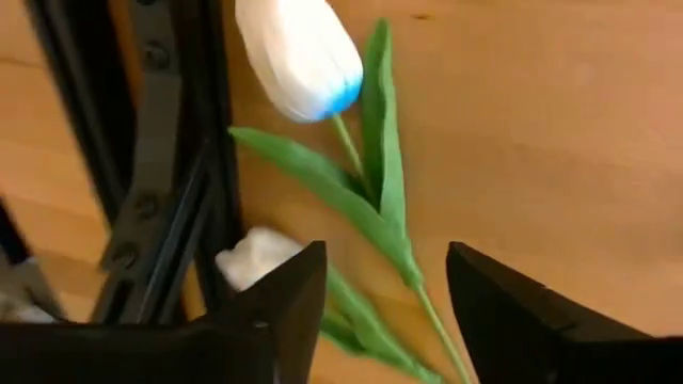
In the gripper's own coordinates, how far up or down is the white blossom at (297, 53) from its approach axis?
0.060 m up

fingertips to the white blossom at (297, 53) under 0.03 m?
No

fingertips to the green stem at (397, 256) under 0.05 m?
No

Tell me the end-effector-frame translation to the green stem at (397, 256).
0.015 m right / 0.030 m down / 0.052 m forward

